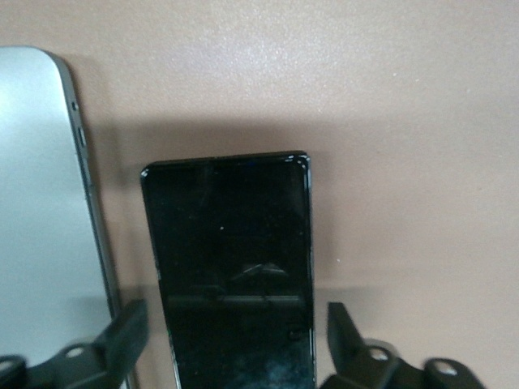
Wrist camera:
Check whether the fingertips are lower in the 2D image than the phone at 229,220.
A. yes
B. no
A
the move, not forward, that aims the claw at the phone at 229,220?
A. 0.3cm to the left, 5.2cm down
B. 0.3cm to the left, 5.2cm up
B
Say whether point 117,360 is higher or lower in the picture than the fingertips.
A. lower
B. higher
A
